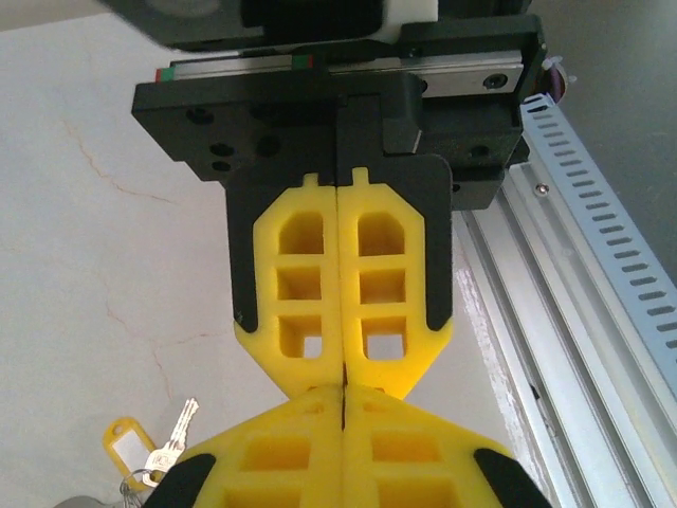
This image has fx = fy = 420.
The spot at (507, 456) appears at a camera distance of 2.4 inches.
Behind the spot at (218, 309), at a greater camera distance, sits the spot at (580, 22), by 5.0 inches.
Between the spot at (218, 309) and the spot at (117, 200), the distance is 5.8 inches.
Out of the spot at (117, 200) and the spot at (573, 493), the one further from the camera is the spot at (117, 200).
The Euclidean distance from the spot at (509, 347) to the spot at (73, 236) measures 13.6 inches.
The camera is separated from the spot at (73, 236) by 13.4 inches.
